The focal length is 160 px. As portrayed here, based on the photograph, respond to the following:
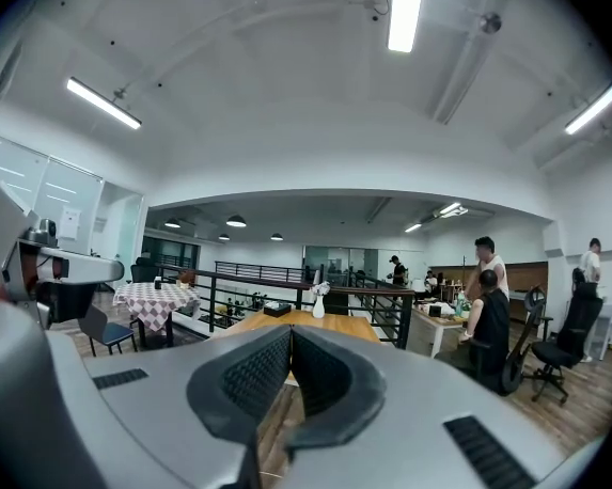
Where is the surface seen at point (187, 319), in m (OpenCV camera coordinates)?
(-1.948, 1.256, 2.122)

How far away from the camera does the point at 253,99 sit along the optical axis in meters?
2.222

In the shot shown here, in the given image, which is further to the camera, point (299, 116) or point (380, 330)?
point (380, 330)

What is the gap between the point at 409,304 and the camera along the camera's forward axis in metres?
1.621

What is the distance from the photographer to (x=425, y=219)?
15.287 ft

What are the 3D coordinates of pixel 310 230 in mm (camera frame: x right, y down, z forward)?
(188, -631, 7016)

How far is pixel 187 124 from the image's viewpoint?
7.894 ft

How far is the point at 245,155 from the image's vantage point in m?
2.208

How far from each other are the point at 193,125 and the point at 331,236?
5952 millimetres

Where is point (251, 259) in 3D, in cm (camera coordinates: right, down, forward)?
(-263.0, 74.9, 749.2)

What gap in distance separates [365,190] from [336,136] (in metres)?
0.902

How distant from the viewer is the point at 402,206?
5245 mm

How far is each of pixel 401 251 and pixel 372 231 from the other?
1.495 meters

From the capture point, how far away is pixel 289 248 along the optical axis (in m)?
7.227

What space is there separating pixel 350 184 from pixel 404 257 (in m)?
5.836

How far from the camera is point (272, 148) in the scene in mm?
2135

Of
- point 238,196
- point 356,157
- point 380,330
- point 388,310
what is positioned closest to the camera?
point 388,310

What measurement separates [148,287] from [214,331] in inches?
43.83

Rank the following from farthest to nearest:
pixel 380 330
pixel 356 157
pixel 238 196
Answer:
pixel 380 330 → pixel 238 196 → pixel 356 157

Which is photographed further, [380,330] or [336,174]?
[380,330]

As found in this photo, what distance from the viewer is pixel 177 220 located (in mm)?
4770

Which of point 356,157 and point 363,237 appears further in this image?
point 363,237

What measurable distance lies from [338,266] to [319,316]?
570.7 cm
